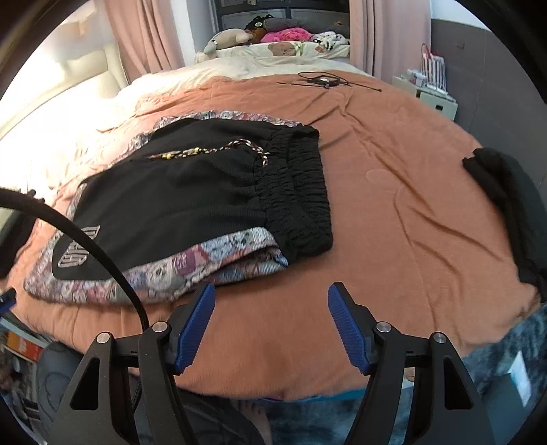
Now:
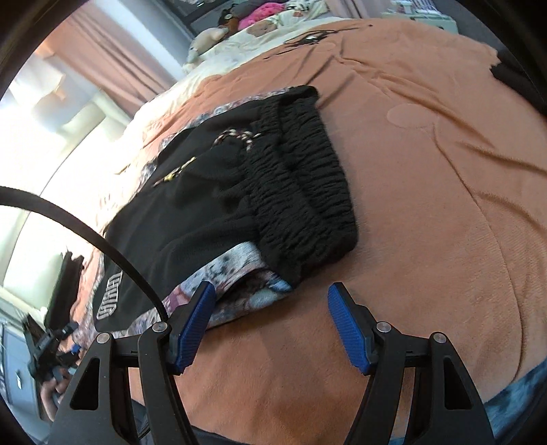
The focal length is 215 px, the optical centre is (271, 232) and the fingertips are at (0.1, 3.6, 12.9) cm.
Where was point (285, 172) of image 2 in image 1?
[292, 190]
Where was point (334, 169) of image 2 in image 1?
[323, 199]
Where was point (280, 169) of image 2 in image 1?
[290, 187]
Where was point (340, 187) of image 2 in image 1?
[325, 212]
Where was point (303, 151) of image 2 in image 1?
[303, 180]
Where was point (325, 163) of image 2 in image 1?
[318, 193]
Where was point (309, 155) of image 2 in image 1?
[306, 184]
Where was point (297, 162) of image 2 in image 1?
[297, 185]
